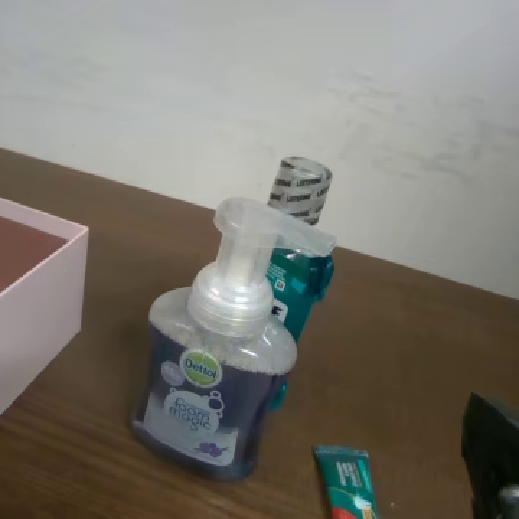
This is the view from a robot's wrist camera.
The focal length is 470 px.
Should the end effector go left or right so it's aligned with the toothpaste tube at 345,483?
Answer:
Right.
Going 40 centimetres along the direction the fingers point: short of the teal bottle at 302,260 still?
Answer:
No.
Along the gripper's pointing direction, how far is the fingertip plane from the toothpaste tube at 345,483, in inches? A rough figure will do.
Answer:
5 inches.
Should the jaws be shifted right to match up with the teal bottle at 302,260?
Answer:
Yes.
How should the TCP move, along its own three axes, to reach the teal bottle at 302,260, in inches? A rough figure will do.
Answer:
Right by 2 inches, down by 2 inches and forward by 7 inches.
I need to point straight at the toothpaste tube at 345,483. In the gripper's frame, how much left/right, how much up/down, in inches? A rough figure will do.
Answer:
Right by 3 inches and down by 7 inches.
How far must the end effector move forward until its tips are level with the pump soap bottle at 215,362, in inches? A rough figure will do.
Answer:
5 inches.
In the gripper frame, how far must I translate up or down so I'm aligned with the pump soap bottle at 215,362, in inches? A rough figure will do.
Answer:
Down by 3 inches.
